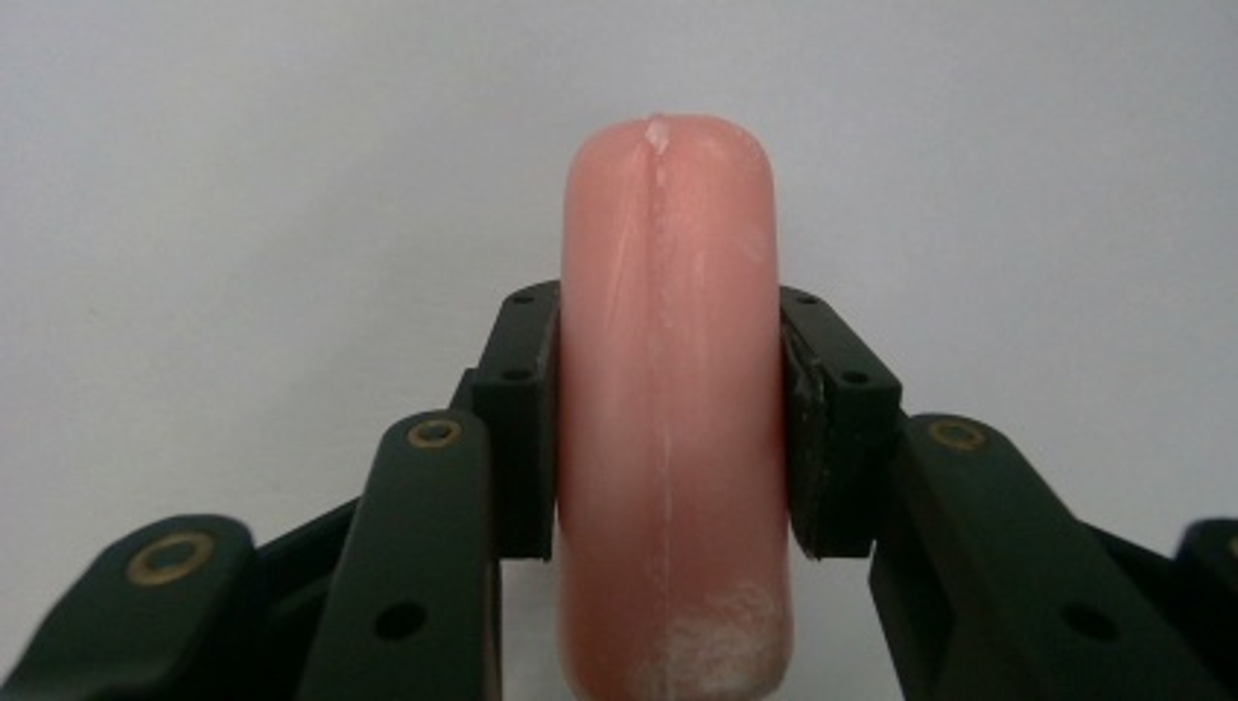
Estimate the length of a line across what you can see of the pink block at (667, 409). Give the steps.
Actual size ≈ 2.7 cm
Edges: (560, 412), (779, 406)
Size in pixels = √((779 - 560)² + (412 - 406)²) = 219 px
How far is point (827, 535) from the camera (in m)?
0.078
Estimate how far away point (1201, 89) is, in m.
0.160
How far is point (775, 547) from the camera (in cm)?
7.3
